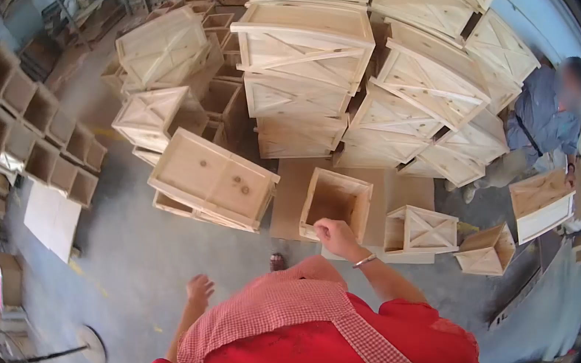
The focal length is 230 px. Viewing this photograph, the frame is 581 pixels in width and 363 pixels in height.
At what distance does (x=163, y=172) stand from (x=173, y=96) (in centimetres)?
36.2

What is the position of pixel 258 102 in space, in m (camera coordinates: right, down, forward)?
(-0.132, -0.339, 0.922)

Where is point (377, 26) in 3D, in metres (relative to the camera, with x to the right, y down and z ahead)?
(0.361, -0.614, 0.703)

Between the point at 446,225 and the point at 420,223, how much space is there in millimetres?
221

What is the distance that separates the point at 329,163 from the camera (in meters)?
1.415

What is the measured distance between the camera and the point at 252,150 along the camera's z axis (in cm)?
156.8

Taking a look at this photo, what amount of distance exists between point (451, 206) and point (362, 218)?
1.077 meters

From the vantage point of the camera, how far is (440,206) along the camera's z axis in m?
1.392

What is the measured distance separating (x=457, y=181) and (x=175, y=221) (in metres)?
1.814

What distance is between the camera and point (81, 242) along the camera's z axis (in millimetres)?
1080

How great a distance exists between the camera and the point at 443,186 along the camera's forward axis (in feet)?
4.693

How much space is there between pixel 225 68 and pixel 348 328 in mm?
1586

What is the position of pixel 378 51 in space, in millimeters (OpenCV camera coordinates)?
(373, -530, 776)

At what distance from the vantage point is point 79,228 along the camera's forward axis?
1.114 meters

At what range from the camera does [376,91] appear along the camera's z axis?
75.4 cm

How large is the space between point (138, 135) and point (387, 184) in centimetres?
139.7

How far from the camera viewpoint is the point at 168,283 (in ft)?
4.044

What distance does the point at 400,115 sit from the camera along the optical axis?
2.755ft
